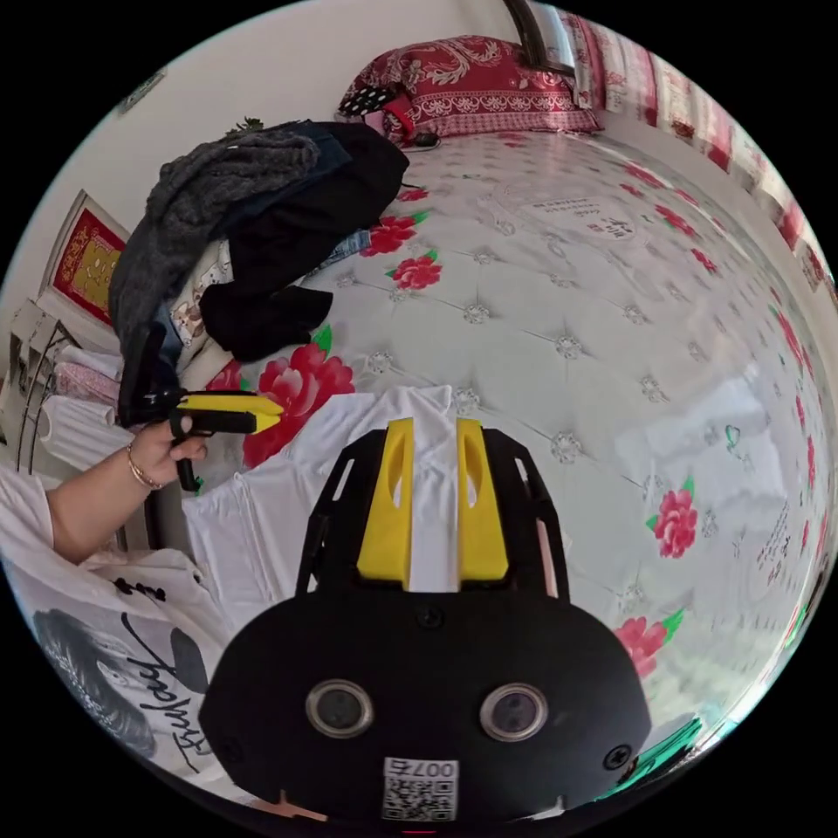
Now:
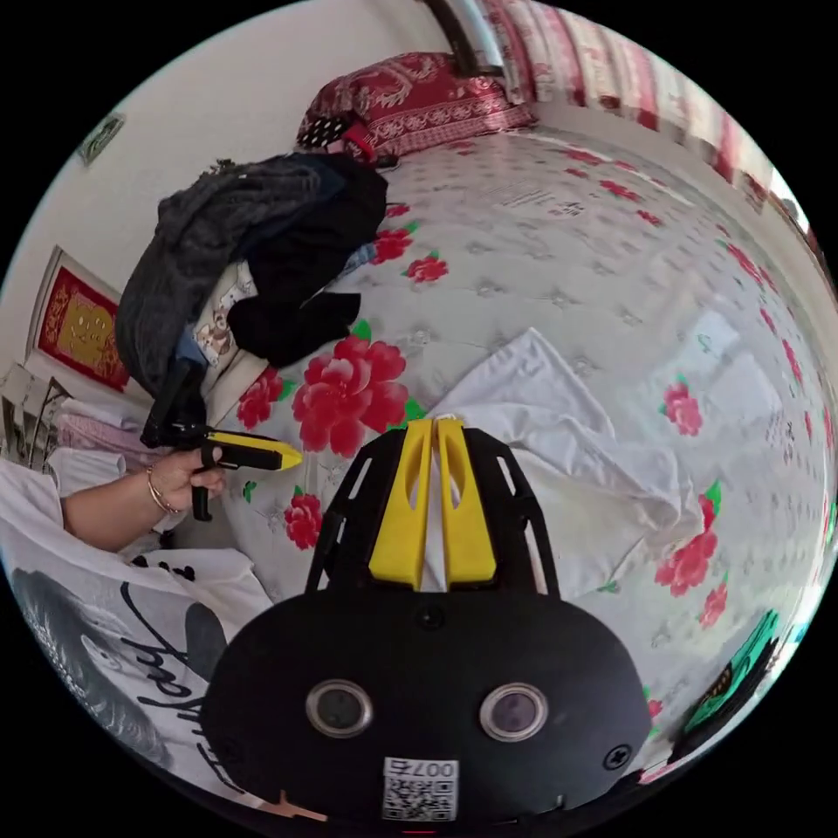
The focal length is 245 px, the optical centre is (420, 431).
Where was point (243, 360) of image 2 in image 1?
[212, 347]
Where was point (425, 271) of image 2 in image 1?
[414, 274]
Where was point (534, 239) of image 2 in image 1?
[560, 256]
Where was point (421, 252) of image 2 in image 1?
[418, 250]
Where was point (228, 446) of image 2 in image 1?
moved
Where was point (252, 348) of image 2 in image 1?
[218, 339]
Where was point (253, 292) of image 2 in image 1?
[229, 276]
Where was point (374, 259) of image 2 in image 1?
[366, 250]
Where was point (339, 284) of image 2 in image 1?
[319, 275]
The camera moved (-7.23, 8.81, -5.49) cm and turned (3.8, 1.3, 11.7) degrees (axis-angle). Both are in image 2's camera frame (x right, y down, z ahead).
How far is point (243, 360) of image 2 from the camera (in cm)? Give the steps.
In image 1: (212, 347)
Lens distortion: too large to triangulate
Estimated depth ≈ 40.3 cm
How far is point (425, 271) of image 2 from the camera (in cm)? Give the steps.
In image 1: (414, 274)
Lens distortion: too large to triangulate
Estimated depth ≈ 39.8 cm
